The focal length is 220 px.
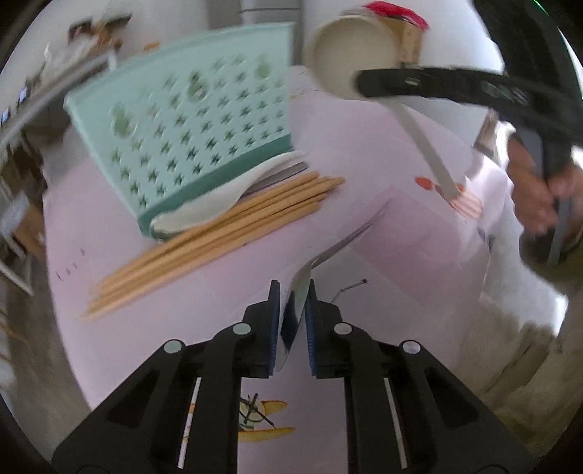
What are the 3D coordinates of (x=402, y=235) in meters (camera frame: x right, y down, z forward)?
(0.101, 0.003, 0.190)

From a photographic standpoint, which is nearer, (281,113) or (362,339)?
(362,339)

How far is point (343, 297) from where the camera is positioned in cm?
15.8

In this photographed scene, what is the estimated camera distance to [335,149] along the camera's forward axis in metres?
0.268

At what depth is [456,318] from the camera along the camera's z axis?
0.459 ft

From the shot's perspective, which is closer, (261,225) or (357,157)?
(261,225)

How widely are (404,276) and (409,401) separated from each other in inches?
5.22

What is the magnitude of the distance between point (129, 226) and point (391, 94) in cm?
26.8

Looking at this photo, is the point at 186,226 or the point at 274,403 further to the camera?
the point at 186,226

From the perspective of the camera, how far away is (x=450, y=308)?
145 millimetres

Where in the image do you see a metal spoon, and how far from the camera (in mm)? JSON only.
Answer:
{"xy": [341, 246], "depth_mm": 184}

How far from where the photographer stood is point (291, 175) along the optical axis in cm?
23.5

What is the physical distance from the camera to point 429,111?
121.6cm

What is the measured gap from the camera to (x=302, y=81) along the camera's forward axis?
0.445 m

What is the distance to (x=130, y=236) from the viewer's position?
0.631ft

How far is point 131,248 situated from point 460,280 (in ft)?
1.046

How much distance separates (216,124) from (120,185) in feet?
0.307

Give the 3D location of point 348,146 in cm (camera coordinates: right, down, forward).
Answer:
(7.3, -11.4, 27.4)
